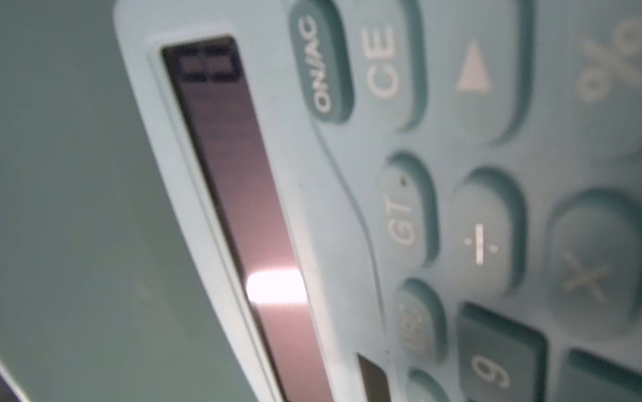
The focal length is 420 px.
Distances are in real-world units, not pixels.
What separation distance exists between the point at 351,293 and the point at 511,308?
0.035 m

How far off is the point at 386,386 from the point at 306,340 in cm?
2.4

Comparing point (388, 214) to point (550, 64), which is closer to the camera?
point (550, 64)

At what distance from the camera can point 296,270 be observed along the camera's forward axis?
0.094 metres

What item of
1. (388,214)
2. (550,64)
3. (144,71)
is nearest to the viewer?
(550,64)

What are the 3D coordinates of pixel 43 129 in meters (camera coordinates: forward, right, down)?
(0.104, -0.060, -0.014)

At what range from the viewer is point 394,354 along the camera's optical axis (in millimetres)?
83

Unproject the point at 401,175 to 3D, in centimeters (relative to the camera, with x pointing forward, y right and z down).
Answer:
(6.5, 1.3, -0.3)

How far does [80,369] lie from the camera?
0.401 feet

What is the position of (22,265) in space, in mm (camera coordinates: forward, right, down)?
(108, -69, 15)

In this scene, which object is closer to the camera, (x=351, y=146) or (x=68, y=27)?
(x=351, y=146)

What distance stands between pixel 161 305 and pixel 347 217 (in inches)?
3.31

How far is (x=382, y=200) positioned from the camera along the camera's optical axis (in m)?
0.070

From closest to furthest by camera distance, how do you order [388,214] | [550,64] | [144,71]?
[550,64]
[388,214]
[144,71]

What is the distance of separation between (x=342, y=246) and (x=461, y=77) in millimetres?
38

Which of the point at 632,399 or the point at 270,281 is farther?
the point at 270,281

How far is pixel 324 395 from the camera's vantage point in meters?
0.111

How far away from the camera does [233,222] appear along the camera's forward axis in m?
0.098

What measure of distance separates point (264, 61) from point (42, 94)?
56mm

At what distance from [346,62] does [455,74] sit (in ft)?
0.060

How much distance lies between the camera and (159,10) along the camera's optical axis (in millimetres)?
85

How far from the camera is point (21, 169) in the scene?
0.103 m

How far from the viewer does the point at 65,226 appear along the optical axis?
11.2 centimetres
